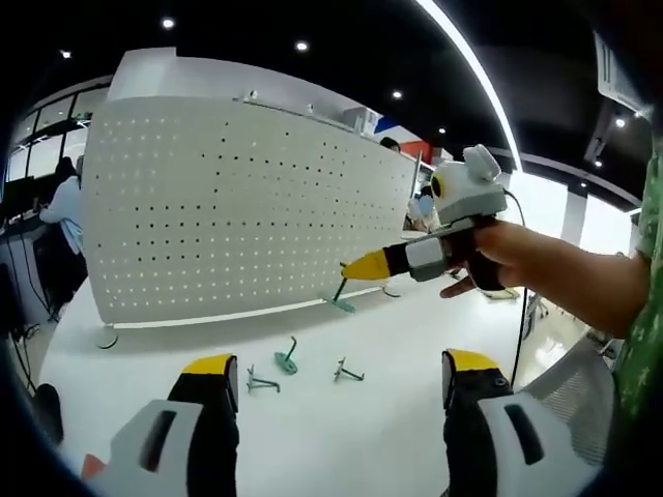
The estimated depth of the upright pegboard seen at (249, 197) from the camera is 32.2 cm.
The white table seen at (342, 436) lies at roughly 19.1 cm from the camera.
The depth at the spot at pixel (283, 117) is 30.3 cm.
